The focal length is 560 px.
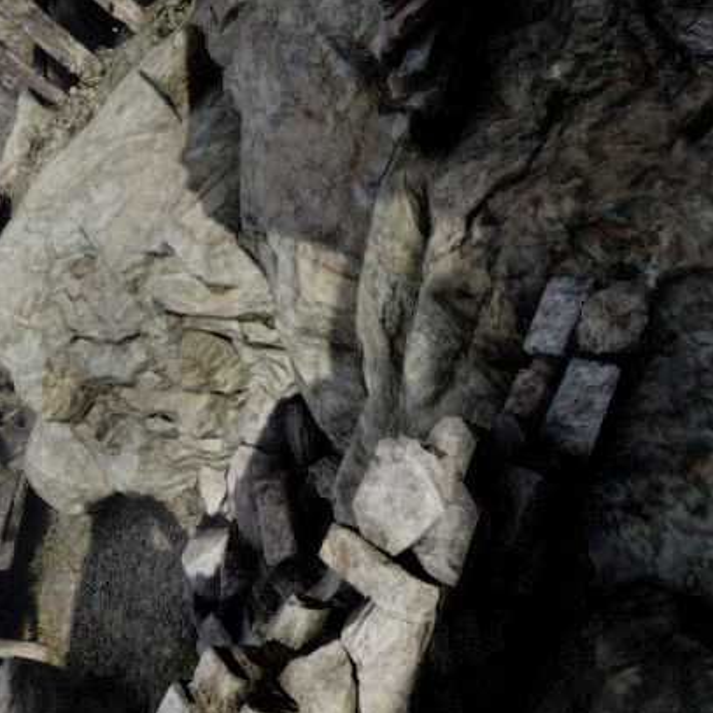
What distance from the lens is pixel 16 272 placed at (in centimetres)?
996

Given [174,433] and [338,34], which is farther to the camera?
[174,433]

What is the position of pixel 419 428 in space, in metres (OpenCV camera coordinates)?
(0.20, 0.23, 1.91)

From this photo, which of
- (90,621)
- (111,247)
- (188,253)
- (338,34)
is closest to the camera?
(338,34)

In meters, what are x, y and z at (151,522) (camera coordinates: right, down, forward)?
(-4.76, 3.77, 12.86)

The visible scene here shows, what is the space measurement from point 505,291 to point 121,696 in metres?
12.7

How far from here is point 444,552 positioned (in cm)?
123

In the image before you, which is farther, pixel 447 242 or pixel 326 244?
pixel 326 244

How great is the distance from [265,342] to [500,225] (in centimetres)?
602

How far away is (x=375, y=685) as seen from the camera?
3.73ft

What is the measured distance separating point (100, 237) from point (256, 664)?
27.1 feet

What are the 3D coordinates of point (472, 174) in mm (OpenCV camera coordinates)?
(430, -700, 2132)

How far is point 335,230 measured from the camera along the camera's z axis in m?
4.47

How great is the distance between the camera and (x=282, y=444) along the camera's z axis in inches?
358

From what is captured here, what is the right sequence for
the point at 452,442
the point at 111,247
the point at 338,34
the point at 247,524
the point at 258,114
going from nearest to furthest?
the point at 452,442, the point at 338,34, the point at 258,114, the point at 111,247, the point at 247,524

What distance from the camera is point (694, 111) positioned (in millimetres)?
1654

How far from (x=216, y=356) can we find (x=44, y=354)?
3.62 m

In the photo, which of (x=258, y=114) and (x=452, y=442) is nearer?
(x=452, y=442)

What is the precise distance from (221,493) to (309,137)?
7872 mm

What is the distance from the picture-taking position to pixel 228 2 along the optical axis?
5971 millimetres

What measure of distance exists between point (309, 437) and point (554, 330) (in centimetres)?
712

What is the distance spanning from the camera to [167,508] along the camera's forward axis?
12459mm

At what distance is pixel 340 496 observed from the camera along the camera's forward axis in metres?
2.82
